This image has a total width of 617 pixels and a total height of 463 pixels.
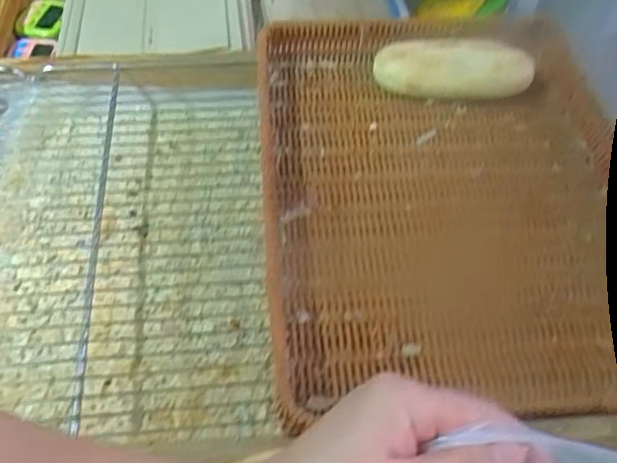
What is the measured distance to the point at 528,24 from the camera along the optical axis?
1.965 feet

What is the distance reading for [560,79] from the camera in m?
0.59

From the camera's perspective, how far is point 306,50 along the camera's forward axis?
0.61 metres

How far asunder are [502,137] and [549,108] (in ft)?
0.20

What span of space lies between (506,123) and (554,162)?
2.23 inches

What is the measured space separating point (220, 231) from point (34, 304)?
0.540 ft

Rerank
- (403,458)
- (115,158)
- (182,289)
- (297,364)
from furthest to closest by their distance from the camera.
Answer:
(115,158), (182,289), (297,364), (403,458)

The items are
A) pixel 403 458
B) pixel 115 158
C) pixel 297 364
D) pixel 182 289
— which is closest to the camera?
pixel 403 458

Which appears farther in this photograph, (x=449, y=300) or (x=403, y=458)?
(x=449, y=300)

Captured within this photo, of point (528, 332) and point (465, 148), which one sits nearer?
point (528, 332)

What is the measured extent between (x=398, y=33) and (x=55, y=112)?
339mm

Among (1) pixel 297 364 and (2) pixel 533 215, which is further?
(2) pixel 533 215

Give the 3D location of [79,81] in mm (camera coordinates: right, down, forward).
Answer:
(-224, -147, 596)

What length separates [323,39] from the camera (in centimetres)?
59.9

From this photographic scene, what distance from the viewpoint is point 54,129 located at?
564 mm

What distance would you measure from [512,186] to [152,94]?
347 mm

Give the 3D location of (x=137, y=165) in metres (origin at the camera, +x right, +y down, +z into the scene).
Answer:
(-0.153, -0.059, 0.546)

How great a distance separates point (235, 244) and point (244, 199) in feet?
0.15

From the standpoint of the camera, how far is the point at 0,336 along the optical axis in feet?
1.64

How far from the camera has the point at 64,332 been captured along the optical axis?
492 mm

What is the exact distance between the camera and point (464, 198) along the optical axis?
0.52m

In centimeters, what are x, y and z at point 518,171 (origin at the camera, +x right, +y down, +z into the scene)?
(18.4, -5.2, 53.4)

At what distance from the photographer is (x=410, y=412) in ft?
0.80
